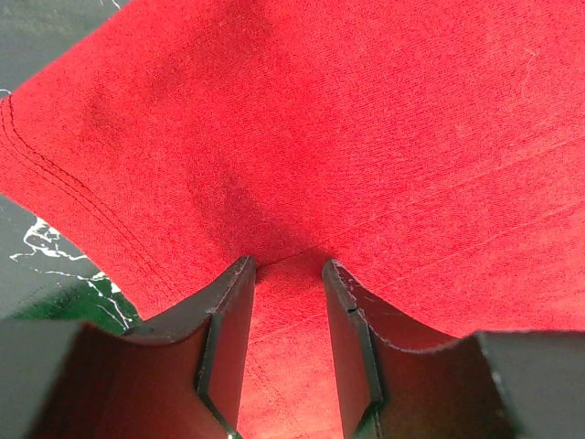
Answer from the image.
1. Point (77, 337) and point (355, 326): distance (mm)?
Approximately 62 millimeters
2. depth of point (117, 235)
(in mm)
Approximately 150 millimeters
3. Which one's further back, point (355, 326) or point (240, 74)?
Point (240, 74)
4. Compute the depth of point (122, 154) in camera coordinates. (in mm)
Approximately 133 millimeters
